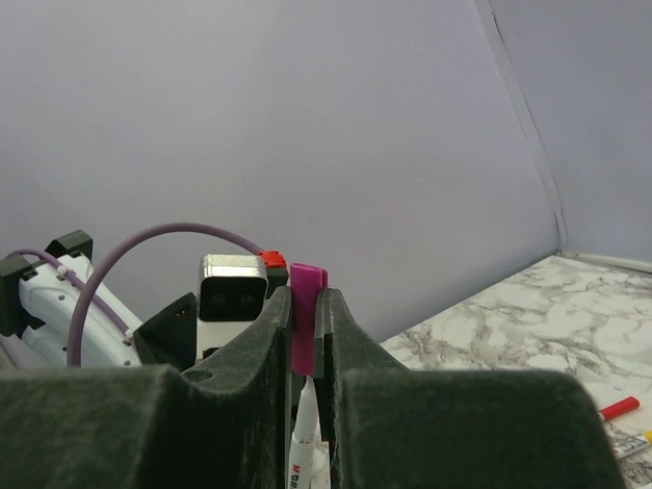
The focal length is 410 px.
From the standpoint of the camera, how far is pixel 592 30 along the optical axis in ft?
2.000

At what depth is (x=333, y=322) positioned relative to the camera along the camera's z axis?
0.104m

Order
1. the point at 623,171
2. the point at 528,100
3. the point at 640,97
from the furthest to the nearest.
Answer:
the point at 528,100 > the point at 623,171 > the point at 640,97

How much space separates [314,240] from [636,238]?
560 mm

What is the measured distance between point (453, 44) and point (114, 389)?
871mm

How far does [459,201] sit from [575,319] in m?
0.305

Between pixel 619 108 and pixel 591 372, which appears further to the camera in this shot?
pixel 619 108

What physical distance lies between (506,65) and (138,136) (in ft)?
2.282

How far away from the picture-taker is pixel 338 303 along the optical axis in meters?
0.121

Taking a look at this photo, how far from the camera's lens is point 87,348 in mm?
384

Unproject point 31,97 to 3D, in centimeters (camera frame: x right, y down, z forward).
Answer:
(-45.8, -22.9, 63.1)

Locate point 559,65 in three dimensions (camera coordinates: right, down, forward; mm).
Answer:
(400, -307, 691)

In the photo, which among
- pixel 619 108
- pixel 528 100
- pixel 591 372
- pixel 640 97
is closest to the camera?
pixel 591 372

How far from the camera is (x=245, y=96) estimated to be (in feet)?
2.294

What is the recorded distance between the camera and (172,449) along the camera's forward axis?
0.103 ft

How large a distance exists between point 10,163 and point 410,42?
70.4cm

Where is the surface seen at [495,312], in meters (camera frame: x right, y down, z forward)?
(0.304, 0.122, 0.732)

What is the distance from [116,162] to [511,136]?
29.06 inches

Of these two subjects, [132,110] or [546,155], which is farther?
[546,155]

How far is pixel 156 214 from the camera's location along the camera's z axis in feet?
2.285

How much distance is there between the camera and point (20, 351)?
65.9 cm

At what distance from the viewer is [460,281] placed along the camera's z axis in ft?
2.771
